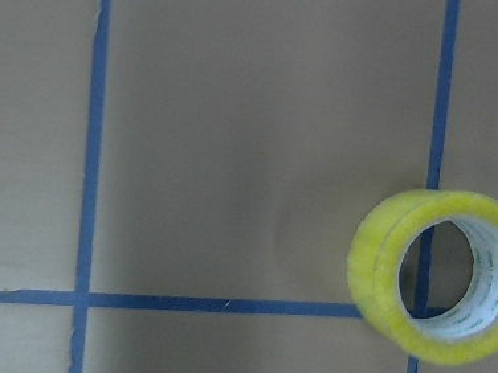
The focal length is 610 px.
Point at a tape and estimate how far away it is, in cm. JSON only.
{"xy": [494, 307], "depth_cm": 40.1}
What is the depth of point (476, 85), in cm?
42.7
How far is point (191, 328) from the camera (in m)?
0.42
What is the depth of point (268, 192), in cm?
42.1
